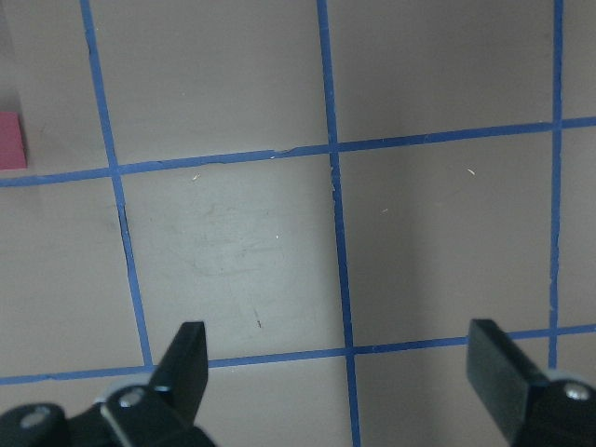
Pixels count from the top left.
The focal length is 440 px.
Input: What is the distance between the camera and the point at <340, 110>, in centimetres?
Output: Approximately 46.4 cm.
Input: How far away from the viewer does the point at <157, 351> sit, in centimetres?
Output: Approximately 52.0 cm.
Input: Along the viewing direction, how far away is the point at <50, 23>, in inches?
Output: Approximately 17.6 in.
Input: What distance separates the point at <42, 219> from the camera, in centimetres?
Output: Approximately 48.8 cm.
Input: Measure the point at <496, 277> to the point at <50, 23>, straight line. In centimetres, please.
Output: Approximately 55.5 cm.
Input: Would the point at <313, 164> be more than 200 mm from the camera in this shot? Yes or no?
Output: Yes.
